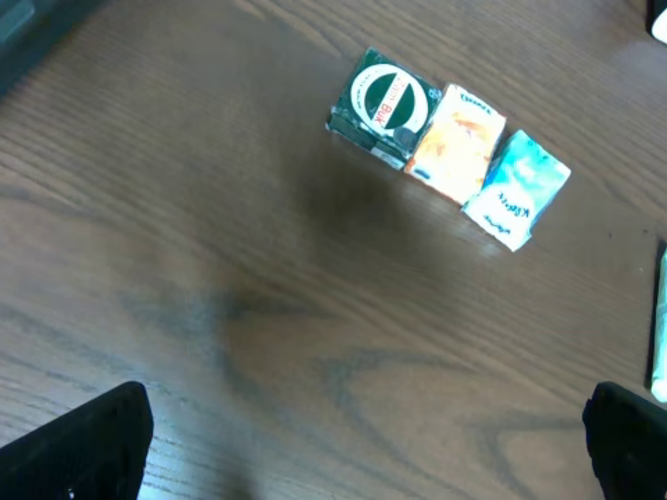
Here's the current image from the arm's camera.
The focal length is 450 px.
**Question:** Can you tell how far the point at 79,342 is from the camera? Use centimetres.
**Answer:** about 25.2 cm

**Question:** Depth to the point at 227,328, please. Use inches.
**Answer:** about 10.7 in

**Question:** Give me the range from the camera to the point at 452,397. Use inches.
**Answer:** about 11.5 in

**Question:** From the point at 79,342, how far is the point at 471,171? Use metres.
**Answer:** about 0.260 m

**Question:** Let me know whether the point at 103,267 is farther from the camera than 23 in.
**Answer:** no

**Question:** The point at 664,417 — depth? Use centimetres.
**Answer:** about 7.2 cm

